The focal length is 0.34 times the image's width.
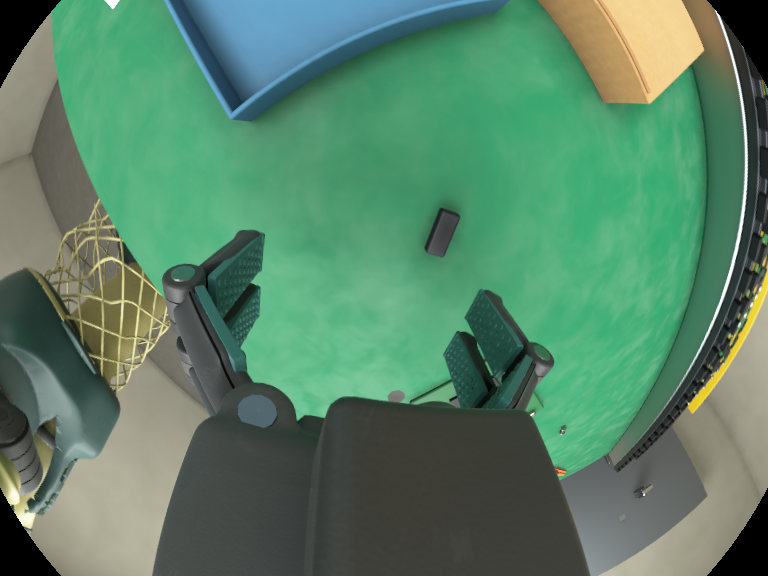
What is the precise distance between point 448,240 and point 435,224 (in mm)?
14

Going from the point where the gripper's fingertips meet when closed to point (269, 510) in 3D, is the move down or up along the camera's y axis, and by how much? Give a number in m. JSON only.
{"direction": "down", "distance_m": 0.026}

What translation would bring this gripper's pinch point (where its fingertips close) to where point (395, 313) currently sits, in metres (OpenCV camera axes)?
(0.019, 0.012, 0.071)

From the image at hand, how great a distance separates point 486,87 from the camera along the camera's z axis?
122 millimetres

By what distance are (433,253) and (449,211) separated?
30 millimetres

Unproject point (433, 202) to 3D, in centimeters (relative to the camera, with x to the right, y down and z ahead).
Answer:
(3.2, -5.6, 16.2)

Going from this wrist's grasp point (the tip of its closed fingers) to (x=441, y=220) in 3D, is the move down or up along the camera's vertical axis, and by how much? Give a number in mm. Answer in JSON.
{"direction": "up", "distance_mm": 51}

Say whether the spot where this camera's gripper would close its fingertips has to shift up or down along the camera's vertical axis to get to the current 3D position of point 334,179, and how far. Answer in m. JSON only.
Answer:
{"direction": "up", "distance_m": 0.076}

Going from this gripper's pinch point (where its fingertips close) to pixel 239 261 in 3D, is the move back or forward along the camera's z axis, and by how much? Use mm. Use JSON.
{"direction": "back", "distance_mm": 45}

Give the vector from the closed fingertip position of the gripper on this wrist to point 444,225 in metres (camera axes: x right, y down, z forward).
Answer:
(0.048, -0.048, 0.026)

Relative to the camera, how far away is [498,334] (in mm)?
110

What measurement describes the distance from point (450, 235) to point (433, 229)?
12mm

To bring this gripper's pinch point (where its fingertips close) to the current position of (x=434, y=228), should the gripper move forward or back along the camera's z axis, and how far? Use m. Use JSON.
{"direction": "forward", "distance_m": 0.028}

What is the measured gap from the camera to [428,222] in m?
0.169

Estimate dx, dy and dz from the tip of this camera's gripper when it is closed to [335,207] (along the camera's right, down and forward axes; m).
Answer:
(-0.022, -0.060, 0.026)

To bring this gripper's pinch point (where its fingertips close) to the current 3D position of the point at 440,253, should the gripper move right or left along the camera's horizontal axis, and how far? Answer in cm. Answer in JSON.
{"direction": "right", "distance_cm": 4.8}

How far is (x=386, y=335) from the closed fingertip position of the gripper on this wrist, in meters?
0.089

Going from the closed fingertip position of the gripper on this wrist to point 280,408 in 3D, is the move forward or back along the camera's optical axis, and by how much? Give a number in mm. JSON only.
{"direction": "back", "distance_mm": 90}

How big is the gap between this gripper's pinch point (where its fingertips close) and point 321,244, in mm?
63

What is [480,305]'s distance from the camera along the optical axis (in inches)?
5.08
